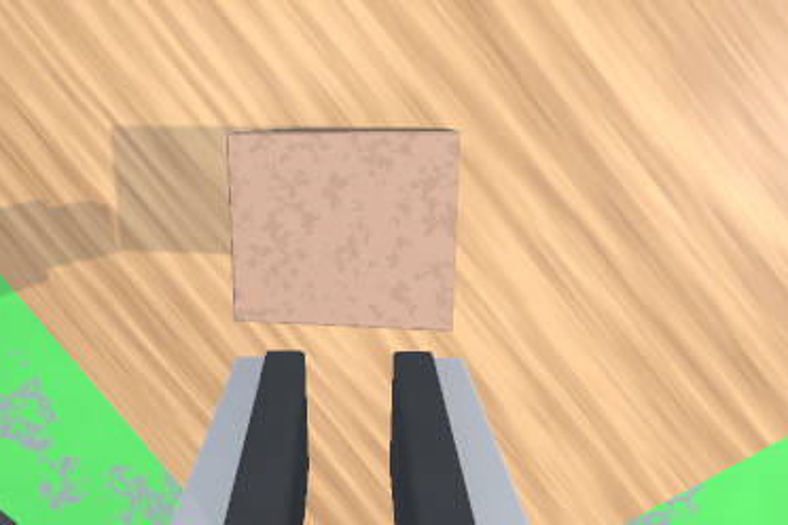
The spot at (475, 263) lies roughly 6in from the fingertips.
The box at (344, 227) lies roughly 3in from the fingertips.
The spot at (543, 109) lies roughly 7in from the fingertips.
